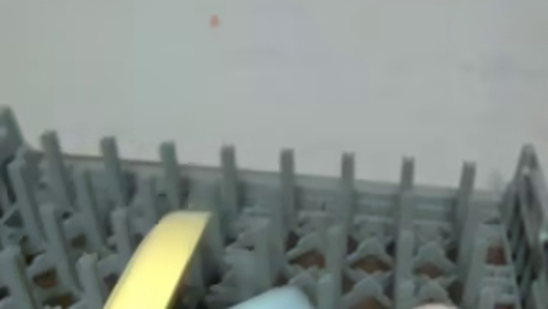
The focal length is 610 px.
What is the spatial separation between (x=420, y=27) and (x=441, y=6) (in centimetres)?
2.7

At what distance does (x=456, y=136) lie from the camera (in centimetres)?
61.4

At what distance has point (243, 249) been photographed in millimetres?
554

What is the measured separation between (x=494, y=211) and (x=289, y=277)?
0.212 metres

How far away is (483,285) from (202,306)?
0.229m

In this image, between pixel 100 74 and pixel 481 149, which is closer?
pixel 481 149

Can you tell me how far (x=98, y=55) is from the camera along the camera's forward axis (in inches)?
26.24

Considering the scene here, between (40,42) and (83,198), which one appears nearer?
(83,198)

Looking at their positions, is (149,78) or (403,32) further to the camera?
(149,78)

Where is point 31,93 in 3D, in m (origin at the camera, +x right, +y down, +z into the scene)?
(-0.254, -0.063, 0.706)

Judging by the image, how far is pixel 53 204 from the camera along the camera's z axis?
57.9cm

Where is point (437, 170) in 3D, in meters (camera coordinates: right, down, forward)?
(0.175, 0.017, 0.637)

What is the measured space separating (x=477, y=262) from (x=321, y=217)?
154mm

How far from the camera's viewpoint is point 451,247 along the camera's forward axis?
543 millimetres

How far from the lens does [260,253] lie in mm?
533

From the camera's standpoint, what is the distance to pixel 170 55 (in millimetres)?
648

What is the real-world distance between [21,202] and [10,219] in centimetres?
2.0

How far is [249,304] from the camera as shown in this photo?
335 mm

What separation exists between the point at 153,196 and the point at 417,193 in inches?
9.98

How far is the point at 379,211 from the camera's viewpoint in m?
0.586

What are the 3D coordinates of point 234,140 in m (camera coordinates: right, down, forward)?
(-0.039, -0.014, 0.674)
